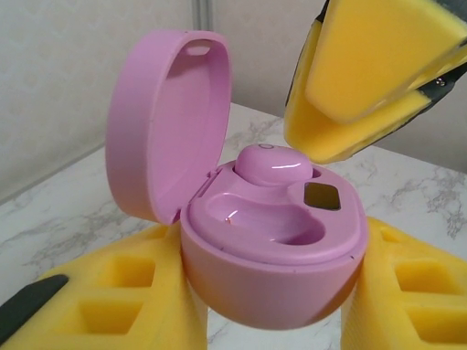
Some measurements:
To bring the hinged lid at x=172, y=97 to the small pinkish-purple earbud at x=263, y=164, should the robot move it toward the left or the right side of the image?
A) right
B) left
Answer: A
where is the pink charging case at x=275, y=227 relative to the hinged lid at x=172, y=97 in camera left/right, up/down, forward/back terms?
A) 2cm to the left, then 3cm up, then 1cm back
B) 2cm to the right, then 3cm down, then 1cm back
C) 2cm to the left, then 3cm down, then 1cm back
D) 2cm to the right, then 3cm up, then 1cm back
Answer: B
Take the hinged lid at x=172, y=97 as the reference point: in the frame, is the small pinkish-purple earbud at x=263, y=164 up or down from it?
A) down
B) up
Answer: A
